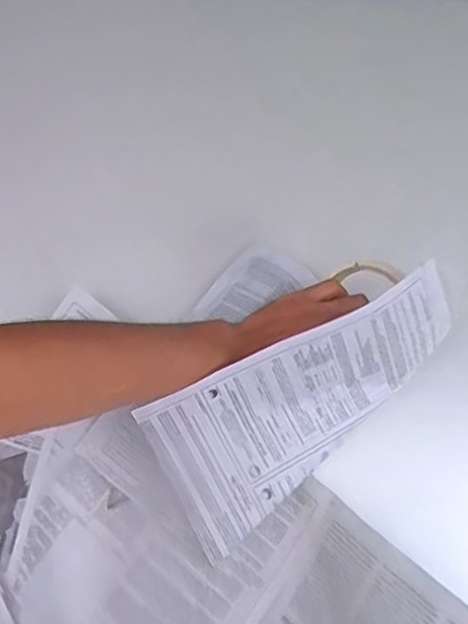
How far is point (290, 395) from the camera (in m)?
0.479
